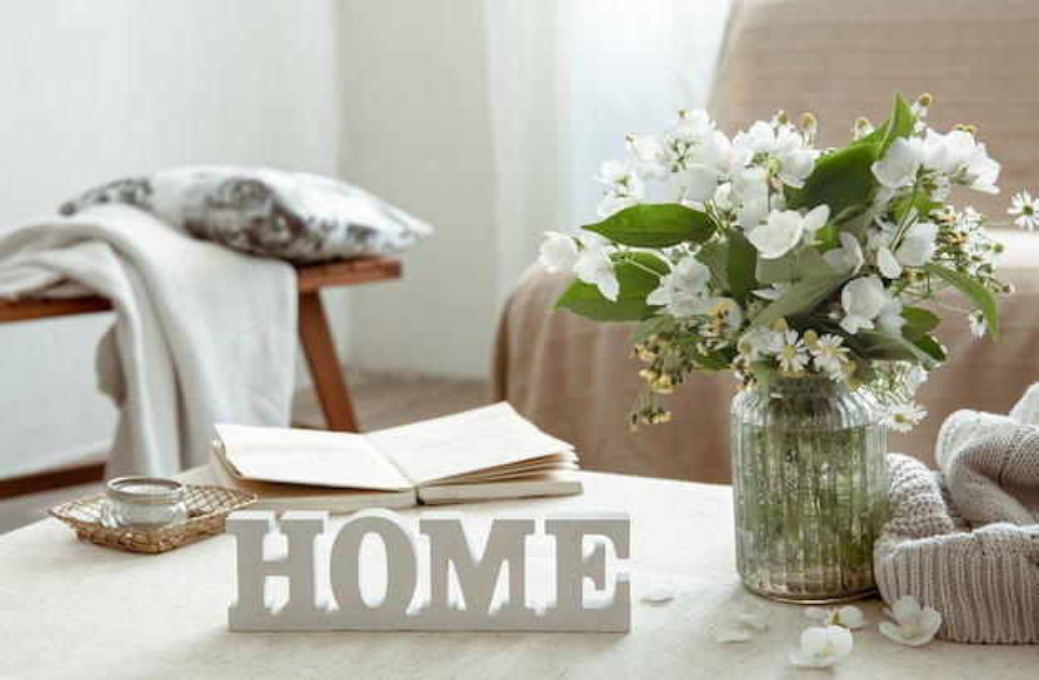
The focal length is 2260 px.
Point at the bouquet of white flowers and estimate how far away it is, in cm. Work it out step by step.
Pixel: (789, 254)
Edge pixels: (545, 264), (1038, 219)
Apparent size = sqrt((1038 - 545)**2 + (264 - 219)**2) = 495 px
True size ~ 34.2 cm
Distance from the camera = focal length * true size / apparent size = 2260 * 34.2 / 495 = 156.1 cm
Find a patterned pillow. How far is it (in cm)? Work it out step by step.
Pixel: (266, 213)
Edge pixels: (67, 203), (429, 233)
Apparent size = sqrt((429 - 67)**2 + (233 - 203)**2) = 363 px
True size ~ 45.9 cm
Distance from the camera = focal length * true size / apparent size = 2260 * 45.9 / 363 = 285.8 cm
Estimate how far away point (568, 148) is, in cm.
371.4
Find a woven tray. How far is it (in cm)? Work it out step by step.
Pixel: (158, 539)
Edge pixels: (52, 514), (254, 500)
Apparent size = sqrt((254 - 52)**2 + (514 - 500)**2) = 202 px
True size ~ 15.9 cm
Distance from the camera = focal length * true size / apparent size = 2260 * 15.9 / 202 = 177.9 cm
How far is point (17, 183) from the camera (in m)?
3.341
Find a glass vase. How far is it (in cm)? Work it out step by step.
Pixel: (807, 490)
Edge pixels: (805, 377), (810, 602)
Apparent size = sqrt((810 - 805)**2 + (602 - 377)**2) = 225 px
True size ~ 16.0 cm
Distance from the camera = focal length * true size / apparent size = 2260 * 16.0 / 225 = 160.7 cm
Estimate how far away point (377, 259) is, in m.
2.979
